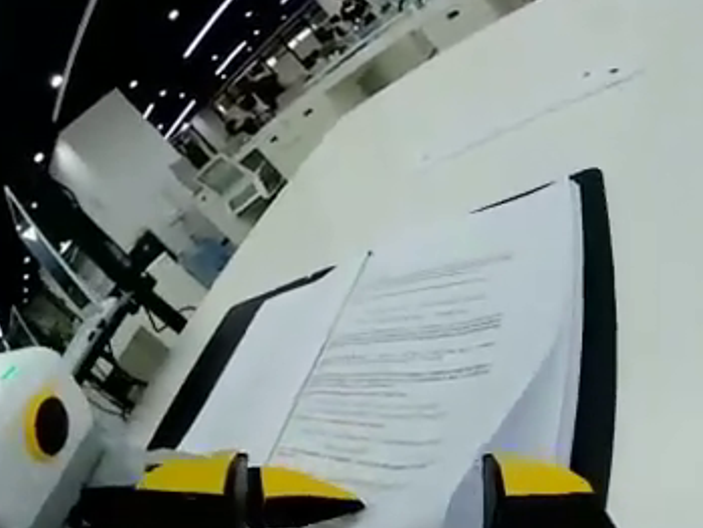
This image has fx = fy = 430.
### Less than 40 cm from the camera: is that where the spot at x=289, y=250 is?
No

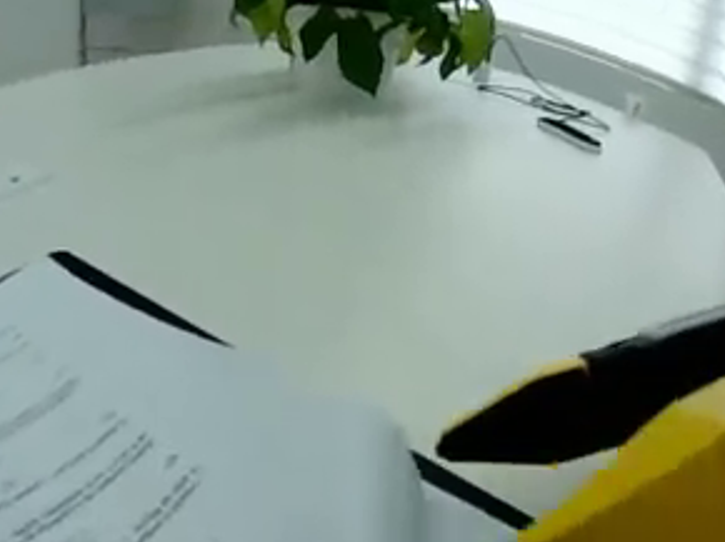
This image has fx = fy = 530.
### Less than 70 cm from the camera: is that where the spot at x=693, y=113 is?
No

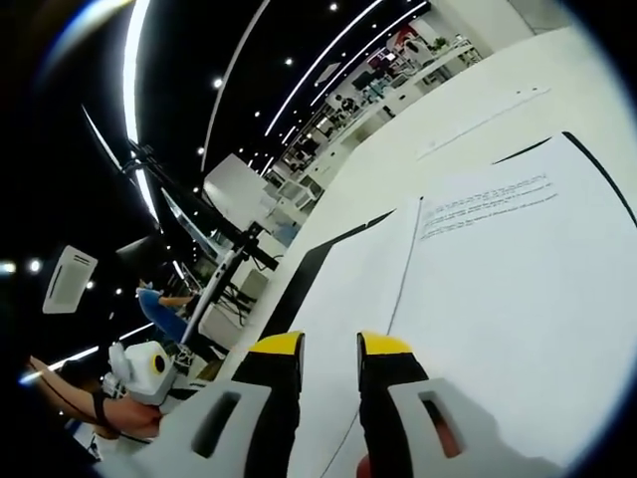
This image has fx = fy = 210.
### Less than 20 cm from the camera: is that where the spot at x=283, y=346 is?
Yes

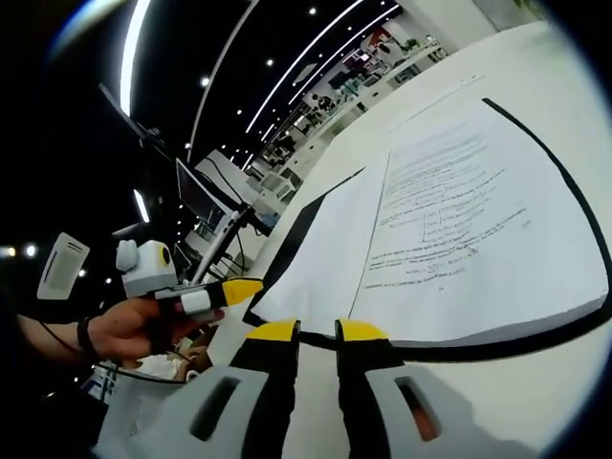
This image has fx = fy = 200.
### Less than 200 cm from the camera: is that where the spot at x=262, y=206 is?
No

